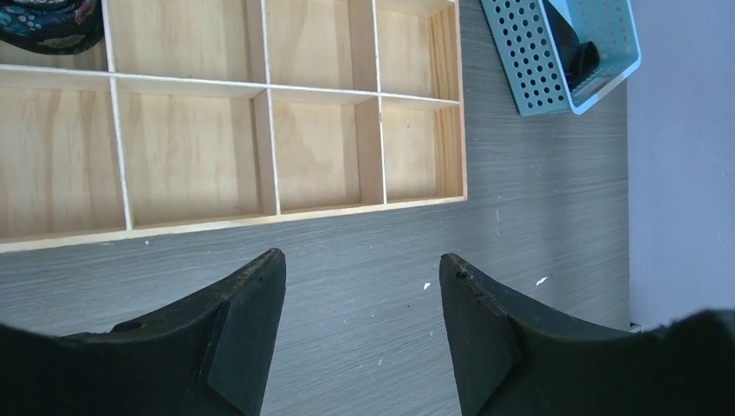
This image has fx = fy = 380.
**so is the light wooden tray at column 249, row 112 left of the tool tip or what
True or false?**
true

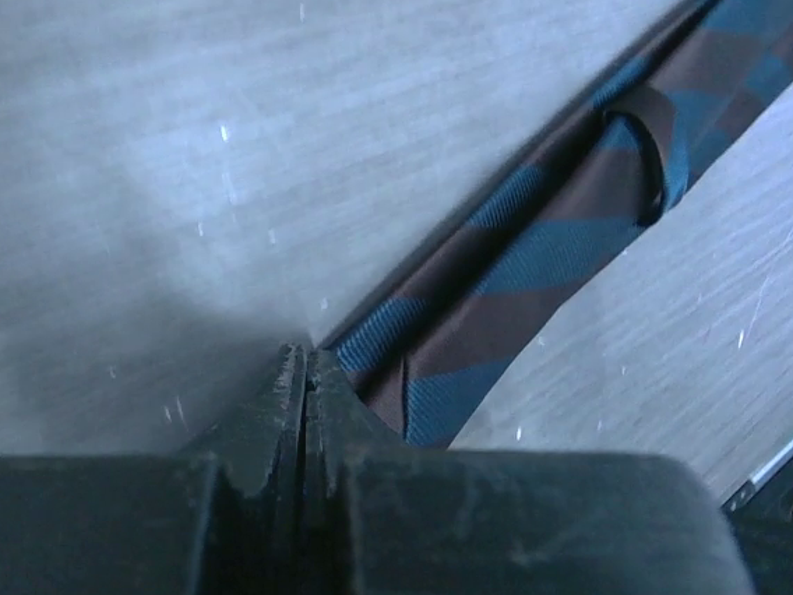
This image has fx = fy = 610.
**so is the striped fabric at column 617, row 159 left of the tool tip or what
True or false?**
false

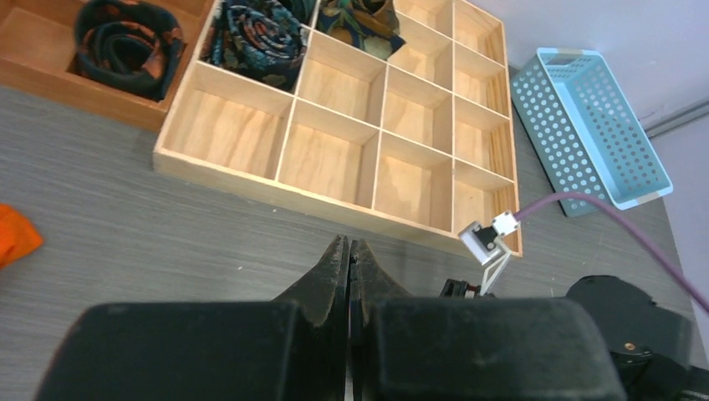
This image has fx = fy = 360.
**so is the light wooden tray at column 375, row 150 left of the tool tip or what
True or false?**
false

